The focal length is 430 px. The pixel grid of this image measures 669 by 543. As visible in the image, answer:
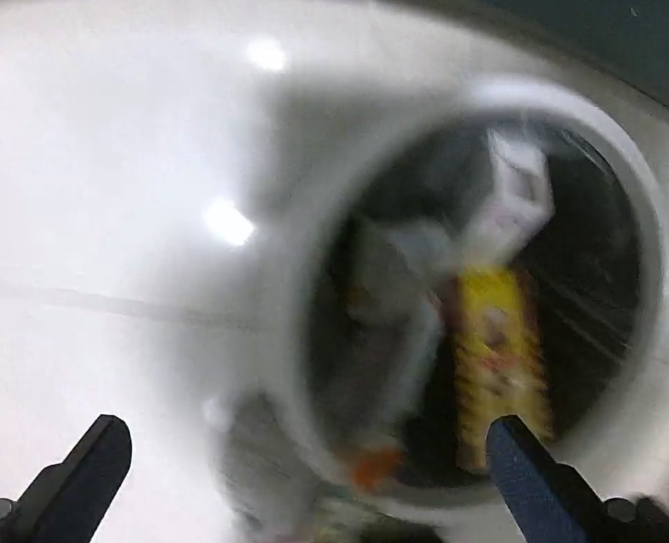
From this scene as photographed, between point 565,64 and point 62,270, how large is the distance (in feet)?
0.925

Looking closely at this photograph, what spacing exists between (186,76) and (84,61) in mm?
53

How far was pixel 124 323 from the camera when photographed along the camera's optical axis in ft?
0.654

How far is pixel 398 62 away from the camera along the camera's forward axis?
17.9 cm

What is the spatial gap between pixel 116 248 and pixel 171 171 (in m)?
0.047

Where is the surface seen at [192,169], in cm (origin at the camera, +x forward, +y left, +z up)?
(18.3, 6.3, 4.6)

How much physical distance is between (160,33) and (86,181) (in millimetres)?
78

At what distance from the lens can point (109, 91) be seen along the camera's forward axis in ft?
0.548

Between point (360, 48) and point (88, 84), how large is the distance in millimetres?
128

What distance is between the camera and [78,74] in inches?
6.39

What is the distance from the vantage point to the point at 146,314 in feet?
0.654

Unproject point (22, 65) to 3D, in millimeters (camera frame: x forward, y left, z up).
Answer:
(155, 154, 107)

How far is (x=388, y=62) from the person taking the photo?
7.04 inches

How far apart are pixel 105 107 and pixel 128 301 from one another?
0.096 m

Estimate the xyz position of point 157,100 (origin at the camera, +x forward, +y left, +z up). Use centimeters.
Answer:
(17.2, 7.8, 7.8)

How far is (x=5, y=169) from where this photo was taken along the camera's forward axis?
169 mm

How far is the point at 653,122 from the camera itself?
19.3 centimetres

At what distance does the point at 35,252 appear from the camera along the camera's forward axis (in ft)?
0.599
